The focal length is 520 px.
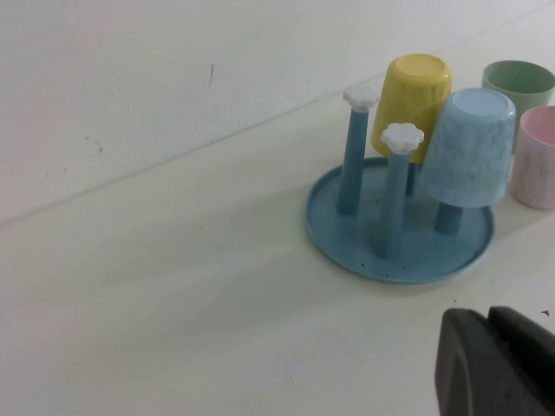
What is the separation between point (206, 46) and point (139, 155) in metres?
0.149

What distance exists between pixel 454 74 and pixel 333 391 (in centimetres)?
56.3

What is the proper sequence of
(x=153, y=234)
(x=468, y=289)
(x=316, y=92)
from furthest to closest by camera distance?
(x=316, y=92) > (x=153, y=234) > (x=468, y=289)

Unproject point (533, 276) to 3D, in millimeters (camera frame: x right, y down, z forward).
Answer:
(242, 57, 493)

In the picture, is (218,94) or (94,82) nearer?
(94,82)

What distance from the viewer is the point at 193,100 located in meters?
0.622

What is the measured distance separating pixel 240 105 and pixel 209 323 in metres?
0.310

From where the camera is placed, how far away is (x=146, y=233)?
0.560 metres

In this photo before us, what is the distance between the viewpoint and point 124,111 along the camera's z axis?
0.575m

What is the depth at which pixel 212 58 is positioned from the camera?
60.4 cm

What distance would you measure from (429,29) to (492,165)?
1.404ft

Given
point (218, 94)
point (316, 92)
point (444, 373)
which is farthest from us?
point (316, 92)

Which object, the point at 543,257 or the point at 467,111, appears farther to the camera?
the point at 543,257

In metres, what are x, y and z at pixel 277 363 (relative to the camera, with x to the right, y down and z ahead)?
(0.002, 0.124, 0.437)

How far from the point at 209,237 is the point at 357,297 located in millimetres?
170

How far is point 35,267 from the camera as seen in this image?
53.0cm

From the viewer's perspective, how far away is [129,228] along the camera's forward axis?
56.7 cm

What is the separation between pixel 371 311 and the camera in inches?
18.56

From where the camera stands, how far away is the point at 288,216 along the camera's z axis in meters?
0.571

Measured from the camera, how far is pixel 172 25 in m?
0.553

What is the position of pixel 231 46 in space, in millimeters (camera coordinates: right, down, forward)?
(-50, -196, 610)

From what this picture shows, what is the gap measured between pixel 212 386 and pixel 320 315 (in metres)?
0.113

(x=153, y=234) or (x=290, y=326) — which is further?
(x=153, y=234)
